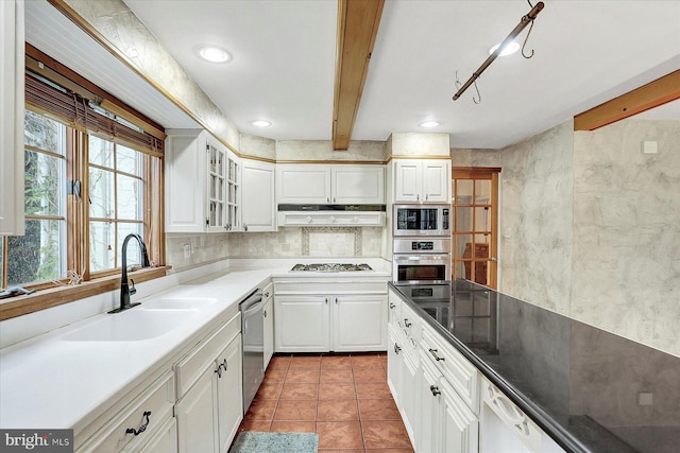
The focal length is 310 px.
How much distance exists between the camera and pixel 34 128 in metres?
1.42

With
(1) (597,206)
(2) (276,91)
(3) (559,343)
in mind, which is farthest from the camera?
(1) (597,206)

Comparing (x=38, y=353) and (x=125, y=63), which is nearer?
(x=38, y=353)

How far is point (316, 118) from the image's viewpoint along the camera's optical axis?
291cm

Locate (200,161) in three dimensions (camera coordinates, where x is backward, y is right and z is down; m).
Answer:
(-2.37, -1.07, -0.50)

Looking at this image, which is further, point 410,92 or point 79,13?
point 410,92

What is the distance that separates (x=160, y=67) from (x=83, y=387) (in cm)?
162

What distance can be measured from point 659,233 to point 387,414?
117 inches

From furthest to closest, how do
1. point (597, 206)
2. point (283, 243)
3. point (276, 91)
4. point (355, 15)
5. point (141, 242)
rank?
1. point (283, 243)
2. point (597, 206)
3. point (276, 91)
4. point (141, 242)
5. point (355, 15)

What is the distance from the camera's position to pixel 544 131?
330 centimetres

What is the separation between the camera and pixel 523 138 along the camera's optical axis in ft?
11.8

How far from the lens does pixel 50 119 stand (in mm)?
1478

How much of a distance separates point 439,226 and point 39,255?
3176 mm

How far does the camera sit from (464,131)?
10.9 ft

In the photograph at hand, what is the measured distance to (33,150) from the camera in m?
1.40

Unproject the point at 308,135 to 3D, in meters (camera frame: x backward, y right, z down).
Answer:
(-3.46, -0.35, -1.02)

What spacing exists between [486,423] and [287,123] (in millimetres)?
2835

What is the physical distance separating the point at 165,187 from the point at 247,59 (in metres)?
1.15

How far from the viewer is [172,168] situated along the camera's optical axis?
7.79ft

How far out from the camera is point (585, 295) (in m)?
2.87

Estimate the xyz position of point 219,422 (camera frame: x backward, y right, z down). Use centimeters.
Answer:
(-165, -64, 105)

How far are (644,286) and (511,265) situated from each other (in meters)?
1.24
